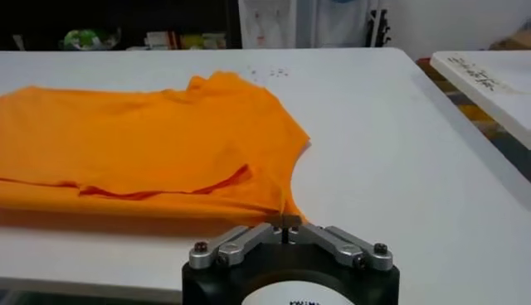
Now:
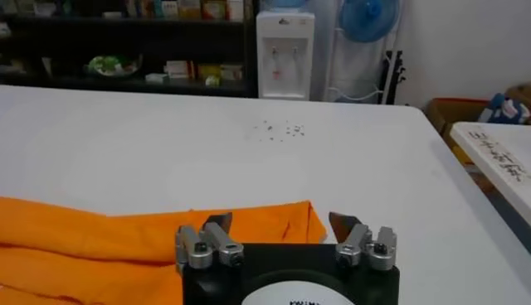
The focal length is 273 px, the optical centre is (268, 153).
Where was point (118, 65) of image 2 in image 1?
[95, 39]
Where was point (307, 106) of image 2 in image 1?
[291, 53]
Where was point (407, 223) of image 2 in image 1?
[388, 137]
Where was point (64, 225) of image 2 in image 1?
[52, 158]
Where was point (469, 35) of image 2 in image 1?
out of view
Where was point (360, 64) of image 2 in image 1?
[345, 26]
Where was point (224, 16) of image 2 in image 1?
out of view
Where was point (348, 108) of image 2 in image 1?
[331, 52]
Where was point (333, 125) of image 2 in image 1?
[317, 66]
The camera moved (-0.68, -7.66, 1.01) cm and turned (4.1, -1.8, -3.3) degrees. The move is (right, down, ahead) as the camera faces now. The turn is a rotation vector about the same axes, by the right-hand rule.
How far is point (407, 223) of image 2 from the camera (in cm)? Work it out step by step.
In image 1: (388, 137)
Lens distortion: small
Corrected for the turn = (388, 137) rotated by (-4.1, 1.8, 3.3) degrees = (398, 164)
Parallax in y = 164 − 223 = -59 px
Pixels from centre = 164 − 153 = 11 px
Depth = (focal length × move down − pixels from centre × move ahead) / parallax = (273 × (-7.66) − 11 × 1.01) / (-59) = (-2091.18 − 11.11) / (-59) = -2102.29 / (-59) = 35.6 cm
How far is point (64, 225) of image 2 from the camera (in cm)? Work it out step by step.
In image 1: (52, 158)
Lens distortion: small
Corrected for the turn = (52, 158) rotated by (-4.1, 1.8, 3.3) degrees = (65, 165)
Parallax in y = 165 − 225 = -60 px
Pixels from centre = 165 − 153 = 12 px
Depth = (focal length × move down − pixels from centre × move ahead) / parallax = (273 × (-7.66) − 12 × 1.01) / (-60) = (-2091.18 − 12.12) / (-60) = -2103.3 / (-60) = 35.1 cm
